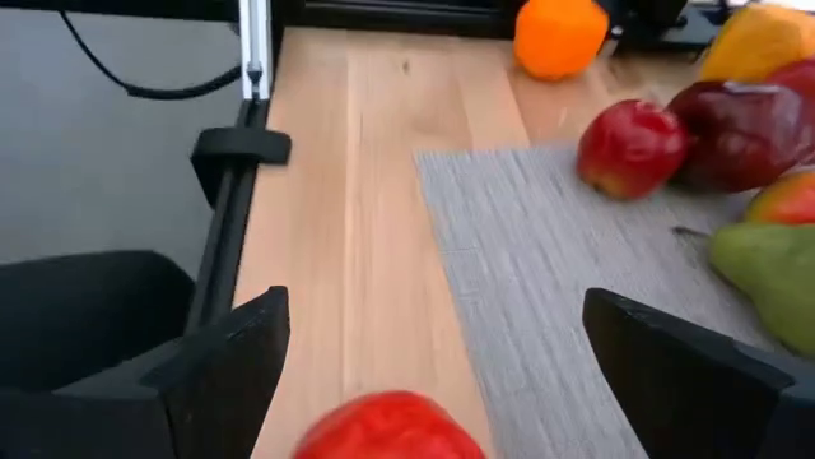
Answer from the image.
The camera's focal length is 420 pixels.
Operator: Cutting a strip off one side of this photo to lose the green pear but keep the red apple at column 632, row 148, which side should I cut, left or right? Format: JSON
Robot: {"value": "right"}
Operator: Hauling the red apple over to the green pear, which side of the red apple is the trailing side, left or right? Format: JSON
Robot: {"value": "left"}
